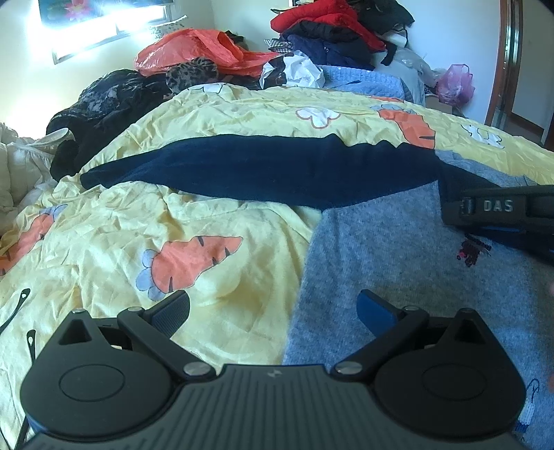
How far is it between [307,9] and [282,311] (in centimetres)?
170.6

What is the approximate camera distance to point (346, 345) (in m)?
0.142

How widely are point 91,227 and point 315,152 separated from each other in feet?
0.893

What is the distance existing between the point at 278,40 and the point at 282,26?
0.420 ft

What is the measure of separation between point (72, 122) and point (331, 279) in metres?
0.769

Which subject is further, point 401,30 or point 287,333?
point 401,30

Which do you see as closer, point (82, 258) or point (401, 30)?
point (82, 258)

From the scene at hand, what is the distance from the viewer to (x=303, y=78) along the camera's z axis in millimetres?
625

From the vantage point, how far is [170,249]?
20.9 cm

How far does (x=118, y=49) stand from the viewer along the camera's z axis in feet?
4.510

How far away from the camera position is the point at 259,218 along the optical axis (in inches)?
9.10

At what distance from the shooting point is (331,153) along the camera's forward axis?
290 mm

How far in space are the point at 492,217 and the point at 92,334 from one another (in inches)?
9.78

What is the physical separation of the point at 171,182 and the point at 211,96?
0.286 meters

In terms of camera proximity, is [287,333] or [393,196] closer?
[287,333]

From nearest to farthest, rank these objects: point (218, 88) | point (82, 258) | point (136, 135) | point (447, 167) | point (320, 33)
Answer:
point (82, 258), point (447, 167), point (136, 135), point (218, 88), point (320, 33)

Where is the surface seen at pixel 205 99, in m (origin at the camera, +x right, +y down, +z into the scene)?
(-0.135, -0.261, 0.459)

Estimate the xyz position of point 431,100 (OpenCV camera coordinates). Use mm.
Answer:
(1112, -908, 1400)

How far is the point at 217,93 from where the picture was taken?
18.77 inches

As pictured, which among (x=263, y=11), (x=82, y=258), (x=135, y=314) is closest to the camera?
(x=135, y=314)

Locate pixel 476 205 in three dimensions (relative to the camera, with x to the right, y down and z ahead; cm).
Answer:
(16.9, -2.0, 16.5)

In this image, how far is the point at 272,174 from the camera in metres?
0.268

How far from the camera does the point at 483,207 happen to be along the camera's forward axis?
0.157 m
